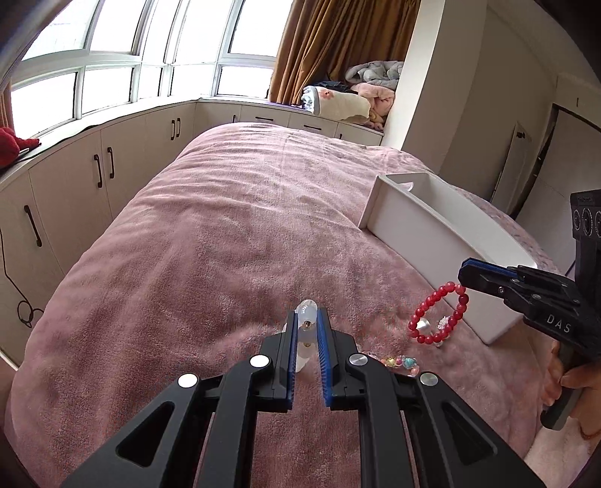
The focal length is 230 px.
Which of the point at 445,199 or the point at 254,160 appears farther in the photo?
the point at 254,160

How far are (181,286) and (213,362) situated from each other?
0.08m

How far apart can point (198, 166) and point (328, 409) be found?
44.3cm

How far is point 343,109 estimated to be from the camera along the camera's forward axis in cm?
138.8

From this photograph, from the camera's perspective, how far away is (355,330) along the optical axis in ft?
0.71

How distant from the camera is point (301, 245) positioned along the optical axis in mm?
284

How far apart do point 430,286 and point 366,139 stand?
1.63m

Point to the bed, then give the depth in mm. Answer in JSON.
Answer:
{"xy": [225, 240], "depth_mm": 258}

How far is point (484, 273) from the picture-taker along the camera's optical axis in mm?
138

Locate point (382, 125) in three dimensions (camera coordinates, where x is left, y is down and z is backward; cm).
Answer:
(-63.6, -107.1, -154.3)

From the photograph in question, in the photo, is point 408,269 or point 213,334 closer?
point 213,334

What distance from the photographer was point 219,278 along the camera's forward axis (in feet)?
0.71

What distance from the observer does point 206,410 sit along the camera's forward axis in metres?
0.06

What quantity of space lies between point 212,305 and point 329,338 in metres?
0.14

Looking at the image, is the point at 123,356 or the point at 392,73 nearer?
the point at 123,356

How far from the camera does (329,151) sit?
2.069 feet

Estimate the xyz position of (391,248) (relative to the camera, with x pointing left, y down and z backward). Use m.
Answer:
(-0.141, -0.016, -0.347)

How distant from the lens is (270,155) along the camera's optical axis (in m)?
0.50
